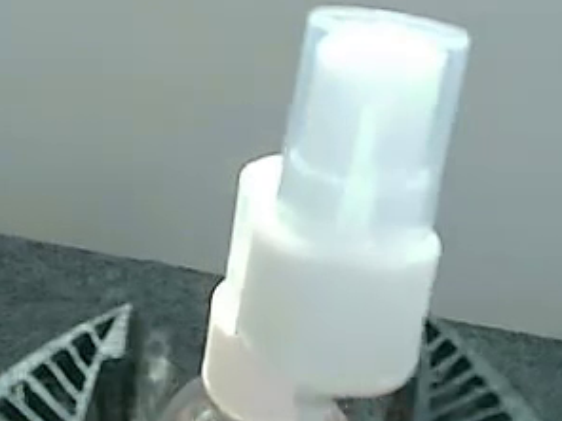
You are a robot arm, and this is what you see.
The distance from the camera to the point at (473,245) is 34.4 cm.
A straight line from the point at (126,59) to the point at (29,304) would be 10.1 cm long.
Straight-line distance, the point at (471,169) to the point at (549,281): 5.7 cm.
The distance between the lens and the point at (118,48) is 32.1 cm.
distance from the point at (473,245) to the point at (33,188) is roughly 18.1 cm
